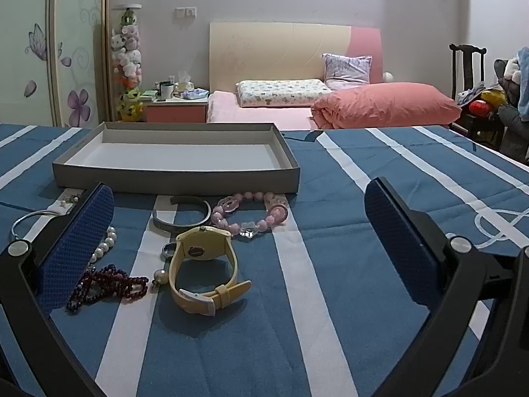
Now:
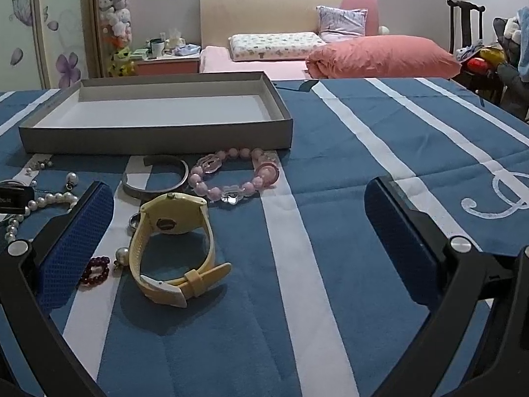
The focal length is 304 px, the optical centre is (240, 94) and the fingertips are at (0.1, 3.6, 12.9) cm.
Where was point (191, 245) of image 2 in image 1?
[216, 269]
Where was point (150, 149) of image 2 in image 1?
[175, 190]
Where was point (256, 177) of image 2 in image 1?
[269, 216]
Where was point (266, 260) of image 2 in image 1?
[278, 281]
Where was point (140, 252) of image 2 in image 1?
[175, 273]
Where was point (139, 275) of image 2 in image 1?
[177, 290]
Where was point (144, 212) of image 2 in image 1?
[179, 242]
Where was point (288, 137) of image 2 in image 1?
[295, 183]
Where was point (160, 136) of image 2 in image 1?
[183, 180]
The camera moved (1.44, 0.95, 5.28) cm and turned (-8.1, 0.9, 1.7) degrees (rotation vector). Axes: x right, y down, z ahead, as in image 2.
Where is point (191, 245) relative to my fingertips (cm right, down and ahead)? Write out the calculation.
In image 1: (216, 269)
Lens distortion: too large to triangulate
Depth by eye: about 19.6 cm
Right of the camera: about -3.5 cm
Down from the camera: about 10.7 cm
Offset = (right, down, depth) - fingertips = (-3.5, 10.7, 19.6) - (0.1, 3.6, 12.9) = (-3.6, 7.1, 6.7) cm
Between the fingers? no
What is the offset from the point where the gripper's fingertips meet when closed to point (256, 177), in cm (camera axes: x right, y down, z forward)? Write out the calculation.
In image 1: (269, 216)
Lens distortion: too large to triangulate
Depth by eye: about 26.3 cm
Right of the camera = (x - centre x) * depth / focal length = (256 - 240) * 26.3 / 304 = 1.4 cm
Down from the camera = (y - centre y) * depth / focal length = (177 - 94) * 26.3 / 304 = 7.2 cm
Offset = (right, down, depth) - fingertips = (1.4, 7.2, 26.3) - (0.1, 3.6, 12.9) = (1.3, 3.6, 13.4) cm
Between the fingers? no
